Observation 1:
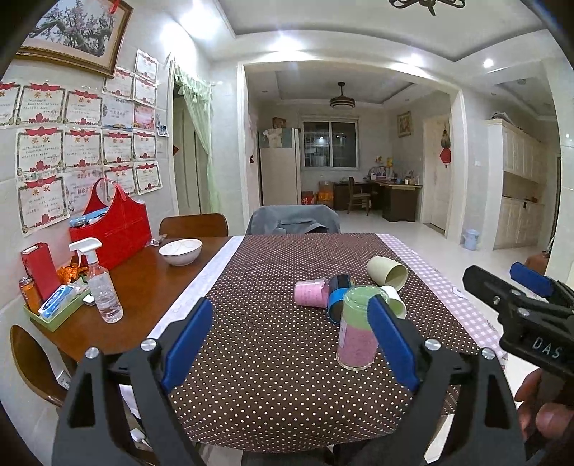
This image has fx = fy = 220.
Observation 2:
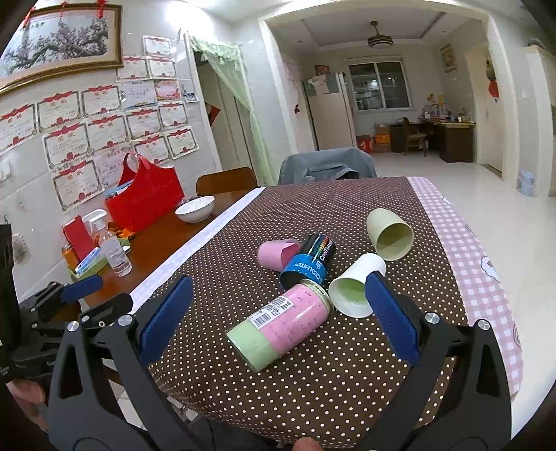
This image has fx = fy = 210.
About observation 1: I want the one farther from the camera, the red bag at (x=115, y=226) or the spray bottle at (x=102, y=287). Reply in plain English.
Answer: Checking the red bag at (x=115, y=226) against the spray bottle at (x=102, y=287), the farther from the camera turns out to be the red bag.
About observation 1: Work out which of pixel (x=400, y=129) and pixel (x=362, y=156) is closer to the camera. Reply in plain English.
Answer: Comparing how far pixel (x=400, y=129) and pixel (x=362, y=156) are from the camera, the nearer is pixel (x=400, y=129).
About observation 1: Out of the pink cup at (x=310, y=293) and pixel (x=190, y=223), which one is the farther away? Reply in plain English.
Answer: Between the pink cup at (x=310, y=293) and pixel (x=190, y=223), the one lying at greater depth is pixel (x=190, y=223).
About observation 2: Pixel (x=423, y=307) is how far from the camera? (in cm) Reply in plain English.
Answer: Pixel (x=423, y=307) lies at roughly 24.1 centimetres from the camera.
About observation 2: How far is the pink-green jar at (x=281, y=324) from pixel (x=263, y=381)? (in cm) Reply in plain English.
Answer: The vector from the pink-green jar at (x=281, y=324) to pixel (x=263, y=381) has a length of 8.5 centimetres.
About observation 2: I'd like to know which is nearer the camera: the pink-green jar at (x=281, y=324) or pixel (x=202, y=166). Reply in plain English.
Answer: In the comparison between the pink-green jar at (x=281, y=324) and pixel (x=202, y=166), the closer to the camera is the pink-green jar at (x=281, y=324).
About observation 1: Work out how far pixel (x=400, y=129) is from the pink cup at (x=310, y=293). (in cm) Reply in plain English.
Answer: Taking depth into account, pixel (x=400, y=129) and the pink cup at (x=310, y=293) are 534.0 centimetres apart.
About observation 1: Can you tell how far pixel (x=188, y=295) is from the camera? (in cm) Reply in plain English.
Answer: In camera coordinates, pixel (x=188, y=295) has a depth of 52.8 centimetres.
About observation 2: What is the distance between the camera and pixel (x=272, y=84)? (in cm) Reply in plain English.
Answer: Pixel (x=272, y=84) is at a depth of 222.1 centimetres.
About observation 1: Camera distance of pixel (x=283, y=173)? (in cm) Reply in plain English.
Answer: Along the camera's viewing axis, pixel (x=283, y=173) is 403.4 centimetres out.
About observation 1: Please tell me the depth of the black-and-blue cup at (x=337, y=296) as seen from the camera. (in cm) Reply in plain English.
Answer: The camera sees the black-and-blue cup at (x=337, y=296) at a depth of 42.4 centimetres.
